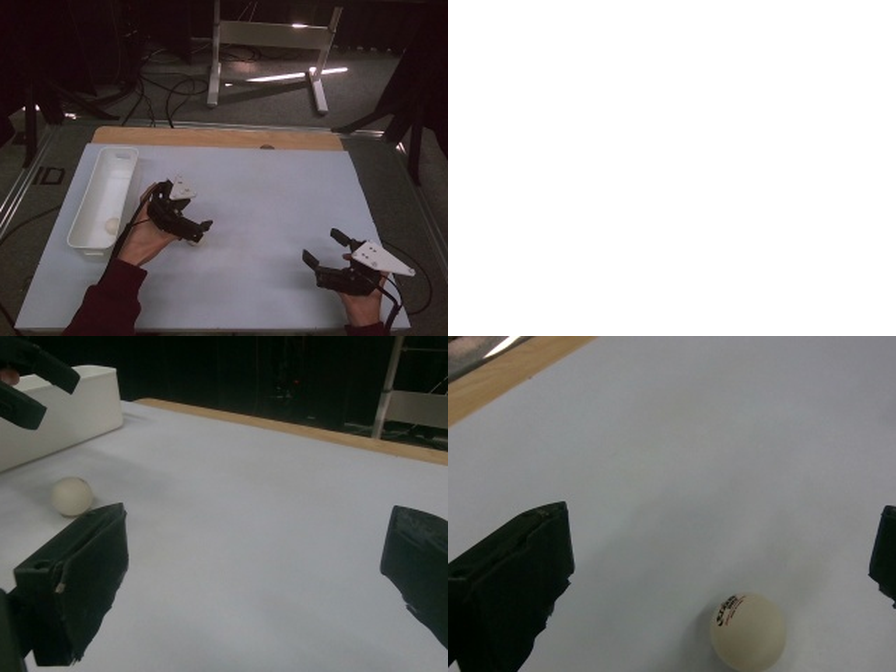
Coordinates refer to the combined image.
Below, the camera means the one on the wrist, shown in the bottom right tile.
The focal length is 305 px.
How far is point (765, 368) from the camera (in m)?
0.299
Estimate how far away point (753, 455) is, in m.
0.247
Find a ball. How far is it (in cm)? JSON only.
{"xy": [746, 630], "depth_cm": 14.8}
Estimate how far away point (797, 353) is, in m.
0.309
